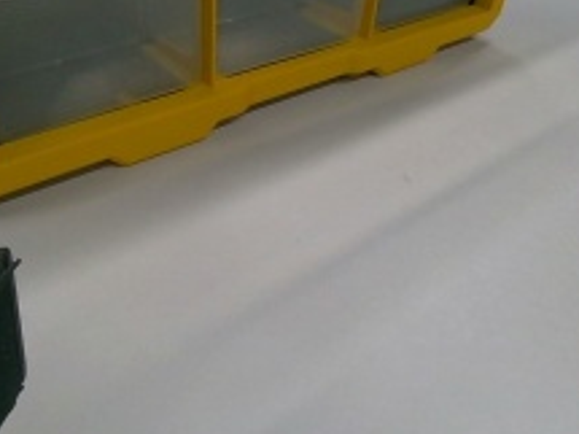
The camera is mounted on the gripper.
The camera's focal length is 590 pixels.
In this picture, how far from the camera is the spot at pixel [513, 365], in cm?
About 21.8 centimetres.

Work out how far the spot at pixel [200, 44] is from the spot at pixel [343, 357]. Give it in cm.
17.5 centimetres or so.

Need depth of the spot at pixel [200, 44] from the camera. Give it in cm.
Looks like 29.7 centimetres.

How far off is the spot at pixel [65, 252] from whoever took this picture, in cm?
That's 24.0 centimetres.

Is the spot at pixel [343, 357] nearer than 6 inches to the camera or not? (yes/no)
no

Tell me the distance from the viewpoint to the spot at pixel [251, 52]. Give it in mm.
That's 324 millimetres.

